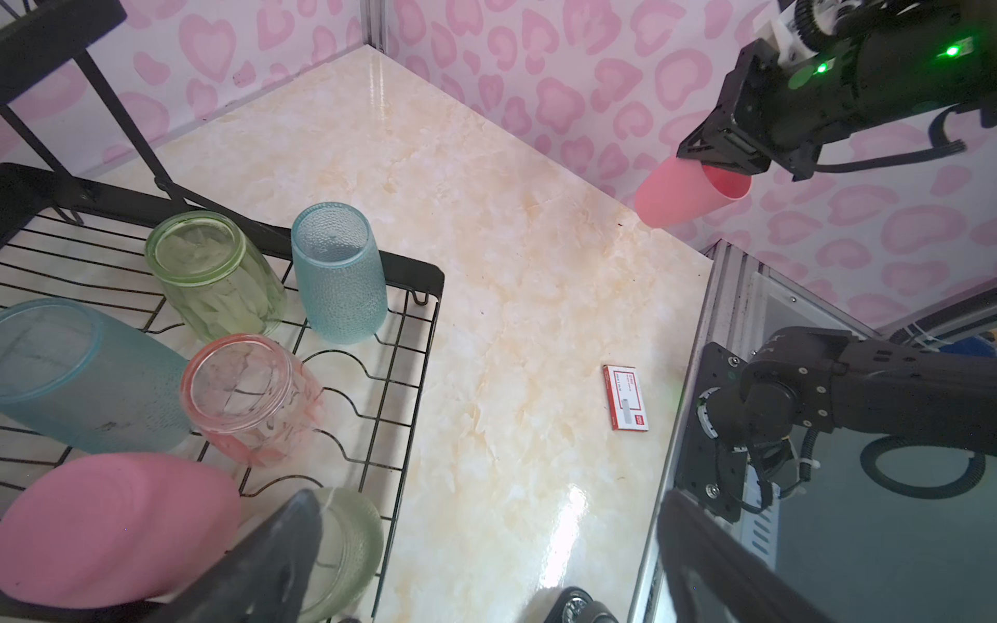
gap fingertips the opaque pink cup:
389mm
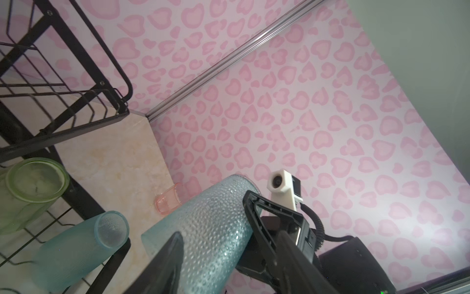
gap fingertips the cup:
47mm
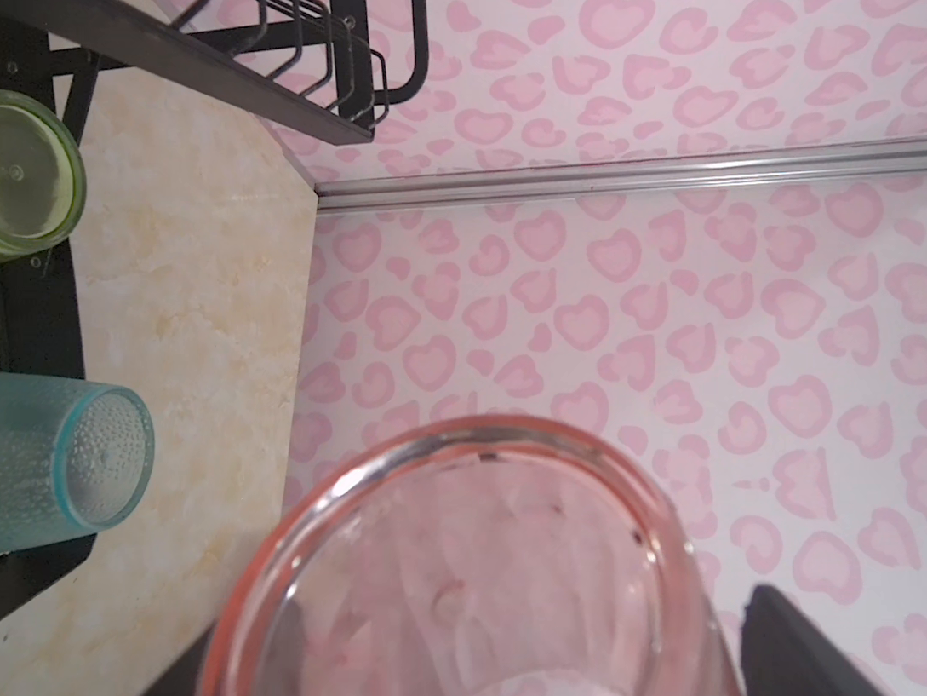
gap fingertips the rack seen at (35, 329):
340mm
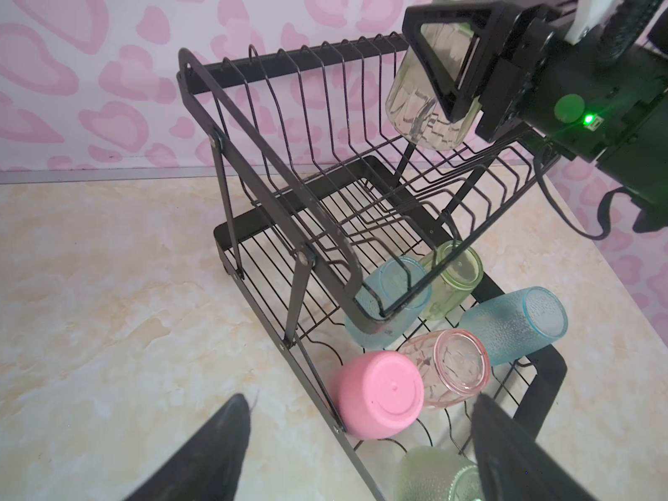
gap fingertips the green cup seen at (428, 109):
229mm
